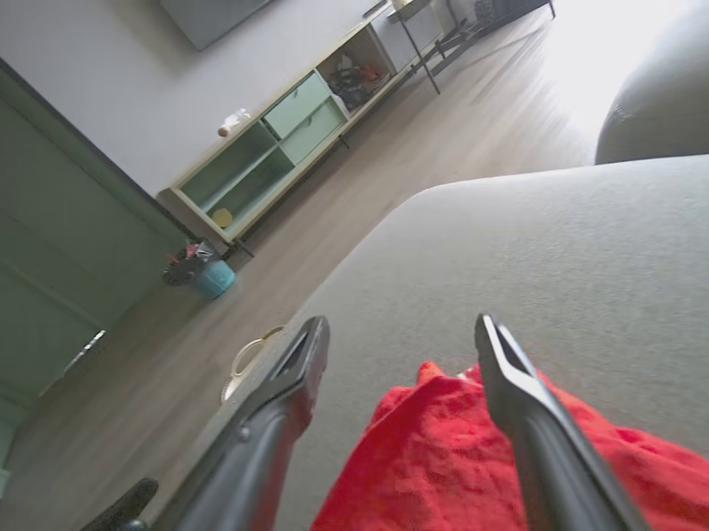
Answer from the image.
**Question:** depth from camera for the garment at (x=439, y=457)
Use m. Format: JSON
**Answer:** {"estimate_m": 0.15}

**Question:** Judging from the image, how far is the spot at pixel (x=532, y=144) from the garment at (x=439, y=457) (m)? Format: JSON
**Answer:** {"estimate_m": 1.22}

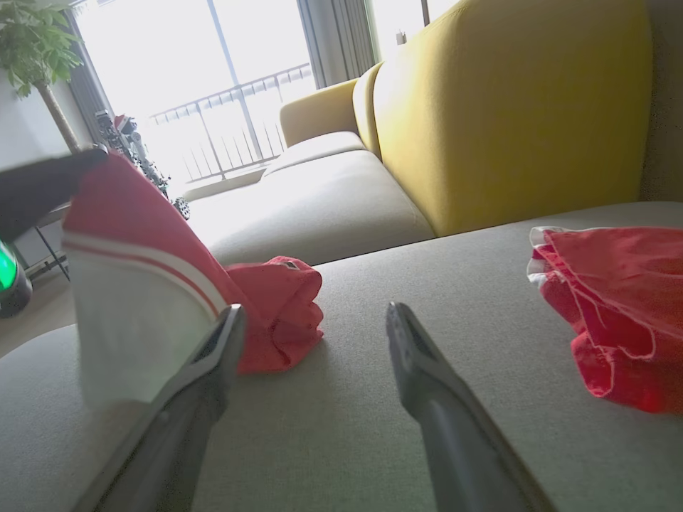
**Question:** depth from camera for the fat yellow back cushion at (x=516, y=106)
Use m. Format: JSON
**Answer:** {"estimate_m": 0.55}

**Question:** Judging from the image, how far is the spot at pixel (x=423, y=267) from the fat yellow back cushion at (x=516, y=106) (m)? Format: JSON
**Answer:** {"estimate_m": 0.32}

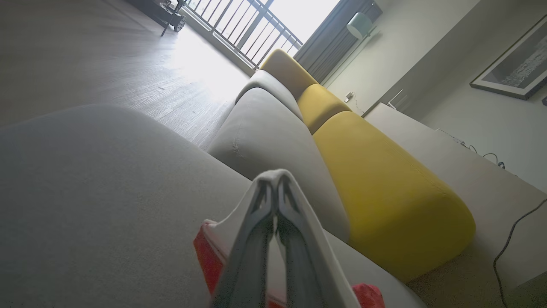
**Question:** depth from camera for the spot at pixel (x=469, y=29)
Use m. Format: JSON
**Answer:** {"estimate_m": 1.58}

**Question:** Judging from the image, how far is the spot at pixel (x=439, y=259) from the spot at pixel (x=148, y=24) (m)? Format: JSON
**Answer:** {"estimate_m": 2.71}

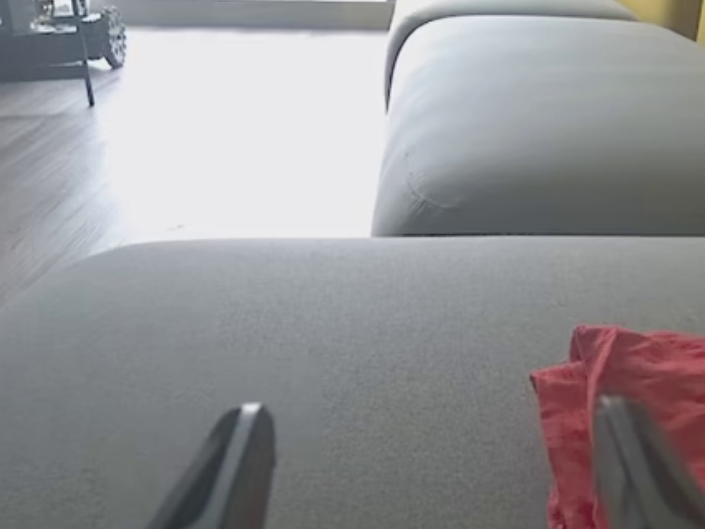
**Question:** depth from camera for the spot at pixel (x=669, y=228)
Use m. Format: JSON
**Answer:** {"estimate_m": 0.72}

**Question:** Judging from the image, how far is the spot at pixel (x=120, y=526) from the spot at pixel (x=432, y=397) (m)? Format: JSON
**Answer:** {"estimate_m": 0.14}

